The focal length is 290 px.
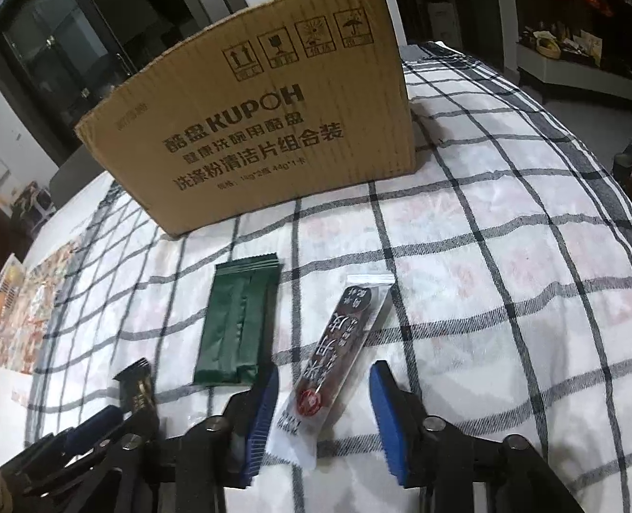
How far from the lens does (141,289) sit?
240 mm

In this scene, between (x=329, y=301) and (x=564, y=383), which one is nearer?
(x=564, y=383)

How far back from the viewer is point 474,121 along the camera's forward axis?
0.770 ft

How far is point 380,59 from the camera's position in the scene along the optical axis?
13.8 cm

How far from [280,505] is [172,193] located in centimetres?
23.2

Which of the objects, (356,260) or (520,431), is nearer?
(520,431)

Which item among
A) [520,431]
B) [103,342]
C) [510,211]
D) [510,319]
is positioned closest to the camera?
[520,431]

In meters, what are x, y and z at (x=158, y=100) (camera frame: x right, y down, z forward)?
(-0.101, -0.105, 0.151)

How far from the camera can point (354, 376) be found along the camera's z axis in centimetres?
13.7

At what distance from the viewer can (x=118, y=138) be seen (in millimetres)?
167

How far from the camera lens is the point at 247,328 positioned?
0.165 meters

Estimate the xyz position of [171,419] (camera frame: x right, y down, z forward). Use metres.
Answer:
(-0.096, 0.103, 0.152)

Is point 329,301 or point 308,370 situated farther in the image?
point 329,301

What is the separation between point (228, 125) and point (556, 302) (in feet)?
0.738

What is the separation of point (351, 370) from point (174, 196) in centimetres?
19.3

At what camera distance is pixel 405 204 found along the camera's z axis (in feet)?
0.641

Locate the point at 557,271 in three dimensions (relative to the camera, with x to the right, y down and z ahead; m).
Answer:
(0.142, 0.004, 0.129)

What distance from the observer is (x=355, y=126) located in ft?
0.586

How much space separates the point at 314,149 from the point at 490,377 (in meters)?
0.175

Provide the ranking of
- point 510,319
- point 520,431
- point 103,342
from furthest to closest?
1. point 103,342
2. point 510,319
3. point 520,431

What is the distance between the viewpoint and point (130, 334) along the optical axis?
0.211m

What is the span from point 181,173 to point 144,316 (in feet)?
0.405

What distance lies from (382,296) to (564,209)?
0.497 feet
